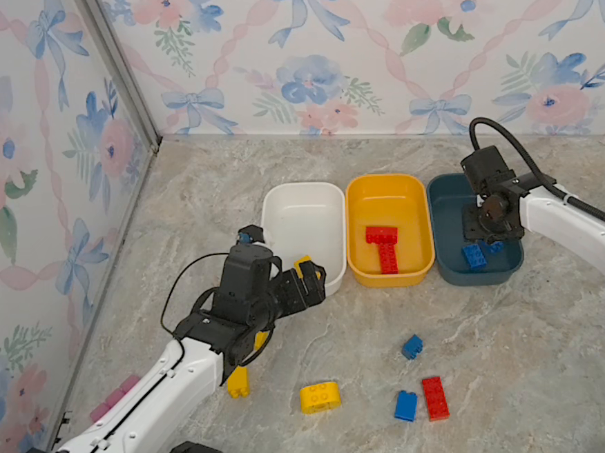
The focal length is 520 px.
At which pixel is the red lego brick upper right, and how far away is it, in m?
(374, 234), 1.022 m
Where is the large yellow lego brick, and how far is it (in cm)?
(323, 396), 82.1 cm
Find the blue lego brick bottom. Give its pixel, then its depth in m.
(405, 409), 0.836 m
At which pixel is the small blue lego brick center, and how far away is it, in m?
(414, 345), 0.890 m
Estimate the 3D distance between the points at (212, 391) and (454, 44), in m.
0.807
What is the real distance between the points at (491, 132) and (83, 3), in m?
0.905
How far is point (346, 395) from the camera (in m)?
0.858
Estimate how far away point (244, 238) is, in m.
0.772
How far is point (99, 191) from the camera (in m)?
1.045
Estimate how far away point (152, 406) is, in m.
0.498
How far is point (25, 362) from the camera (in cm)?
81.1
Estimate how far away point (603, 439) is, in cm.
81.9
